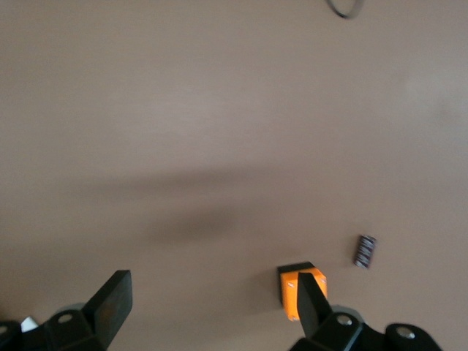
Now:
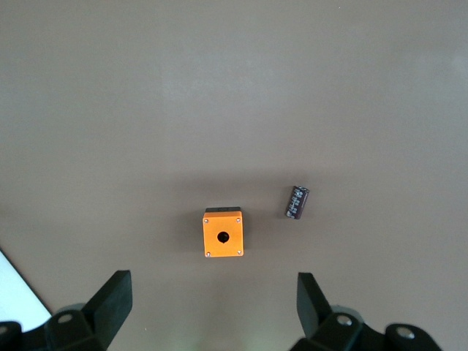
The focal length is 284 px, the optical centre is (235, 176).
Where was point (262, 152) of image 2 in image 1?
[329, 206]
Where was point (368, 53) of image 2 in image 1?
[419, 107]
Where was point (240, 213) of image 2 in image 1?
[318, 270]
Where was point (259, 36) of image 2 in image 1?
[324, 97]
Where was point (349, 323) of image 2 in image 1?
on the gripper
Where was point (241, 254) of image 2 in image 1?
hidden
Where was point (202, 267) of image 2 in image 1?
[274, 327]
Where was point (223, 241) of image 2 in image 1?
hidden
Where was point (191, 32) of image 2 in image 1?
[259, 95]
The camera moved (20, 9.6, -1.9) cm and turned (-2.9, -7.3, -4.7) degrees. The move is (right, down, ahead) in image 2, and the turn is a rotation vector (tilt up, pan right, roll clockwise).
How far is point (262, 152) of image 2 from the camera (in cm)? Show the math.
In image 1: (329, 206)
Lens distortion: small
With the camera's turn undone = (329, 206) rotated by (2.9, 7.3, 4.7) degrees = (368, 202)
Shift in x = 368 − 262 = 106 px
Pixels from centre = 368 − 235 = 133 px
Depth = (focal length × move right − pixels from centre × move ahead) ÷ shift = (284 × 20 − 133 × (-1.9)) ÷ 106 = (5680 − (-252.7)) ÷ 106 = 5932.7 ÷ 106 = 56.0 cm
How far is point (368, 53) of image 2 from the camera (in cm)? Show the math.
In image 1: (419, 107)
Lens distortion: small
With the camera's turn undone = (419, 107) rotated by (2.9, 7.3, 4.7) degrees = (485, 102)
Shift in x = 485 − 368 = 117 px
Pixels from centre = 485 − 235 = 250 px
Depth = (focal length × move right − pixels from centre × move ahead) ÷ shift = (284 × 20 − 250 × (-1.9)) ÷ 117 = (5680 − (-475)) ÷ 117 = 6155 ÷ 117 = 52.6 cm
